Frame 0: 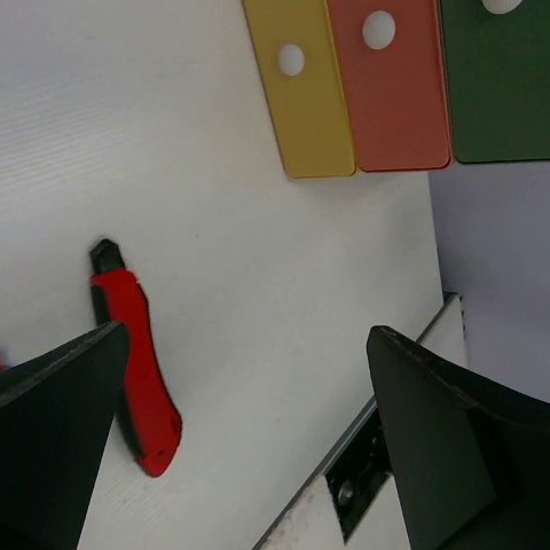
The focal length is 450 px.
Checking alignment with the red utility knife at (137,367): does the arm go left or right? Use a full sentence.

With the gripper as reference, the red utility knife at (137,367) sits to the left.

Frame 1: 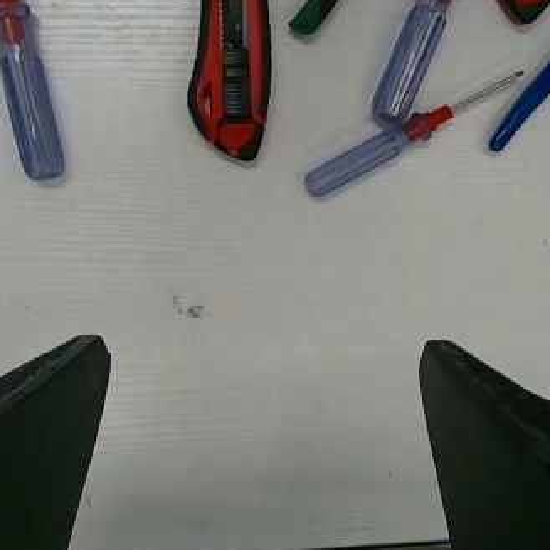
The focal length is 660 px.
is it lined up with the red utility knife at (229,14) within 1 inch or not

no

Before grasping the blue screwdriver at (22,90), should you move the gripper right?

no

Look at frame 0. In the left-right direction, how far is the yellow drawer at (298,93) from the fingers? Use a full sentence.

The sideways correction needed to align the end effector with the yellow drawer at (298,93) is 1.2 inches right.

